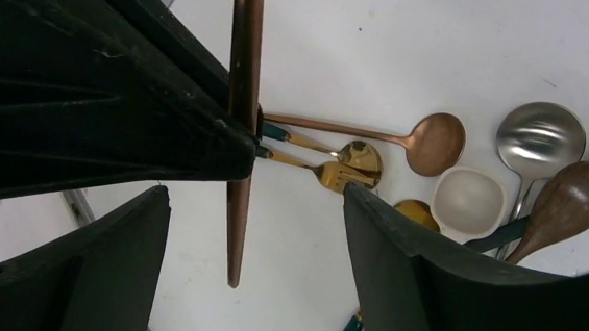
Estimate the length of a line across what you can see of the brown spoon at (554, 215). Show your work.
Physical size ~ 3.0 cm
Endpoints: (542, 189), (565, 238)
Apparent size = sqrt((565 - 542)**2 + (238 - 189)**2) = 54 px
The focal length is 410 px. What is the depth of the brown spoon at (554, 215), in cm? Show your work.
Depth = focal length * physical size / apparent size = 410 * 3.0 / 54 = 22.8 cm
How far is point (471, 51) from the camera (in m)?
0.308
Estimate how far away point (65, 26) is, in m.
0.077
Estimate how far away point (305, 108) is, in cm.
38.3
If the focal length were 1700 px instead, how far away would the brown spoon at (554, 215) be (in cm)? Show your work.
Depth = focal length * physical size / apparent size = 1700 * 3.0 / 54 = 94.4 cm
